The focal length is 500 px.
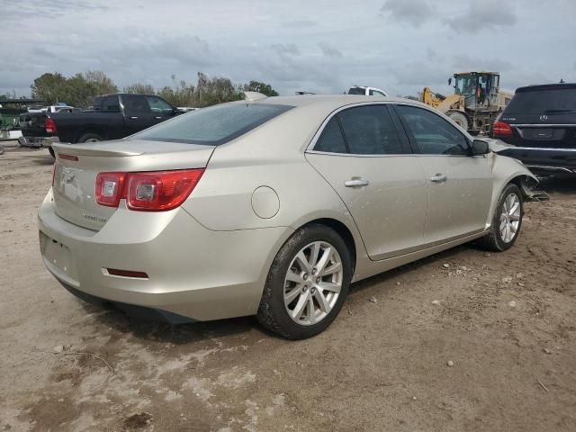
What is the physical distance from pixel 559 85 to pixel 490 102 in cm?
1617

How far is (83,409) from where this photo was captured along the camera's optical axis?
8.34 ft

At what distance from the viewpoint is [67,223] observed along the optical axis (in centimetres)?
306

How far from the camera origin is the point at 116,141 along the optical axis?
3262 millimetres

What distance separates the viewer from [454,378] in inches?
111

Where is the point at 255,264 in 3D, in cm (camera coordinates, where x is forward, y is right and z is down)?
(287, -19, 28)

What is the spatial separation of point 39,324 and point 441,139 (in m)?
3.51

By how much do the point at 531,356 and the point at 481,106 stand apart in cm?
2163

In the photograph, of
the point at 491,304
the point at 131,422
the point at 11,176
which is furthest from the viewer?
the point at 11,176

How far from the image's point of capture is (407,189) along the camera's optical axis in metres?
3.79

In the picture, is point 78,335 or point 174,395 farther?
point 78,335

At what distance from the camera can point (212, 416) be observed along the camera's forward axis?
8.16ft

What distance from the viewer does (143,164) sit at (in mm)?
2660

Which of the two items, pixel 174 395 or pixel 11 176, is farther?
pixel 11 176

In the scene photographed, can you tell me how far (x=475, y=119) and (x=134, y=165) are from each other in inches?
873

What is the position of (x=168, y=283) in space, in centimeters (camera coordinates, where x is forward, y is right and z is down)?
(265, -63, 35)

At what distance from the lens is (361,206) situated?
3438 mm

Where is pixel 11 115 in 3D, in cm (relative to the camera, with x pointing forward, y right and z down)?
(2241, -1237, -449)

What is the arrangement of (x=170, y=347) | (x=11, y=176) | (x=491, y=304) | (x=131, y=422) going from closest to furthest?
(x=131, y=422), (x=170, y=347), (x=491, y=304), (x=11, y=176)

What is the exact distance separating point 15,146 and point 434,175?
21.1 meters

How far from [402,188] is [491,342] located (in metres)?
1.23

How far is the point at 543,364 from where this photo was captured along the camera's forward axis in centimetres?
297

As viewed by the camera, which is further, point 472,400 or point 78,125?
point 78,125
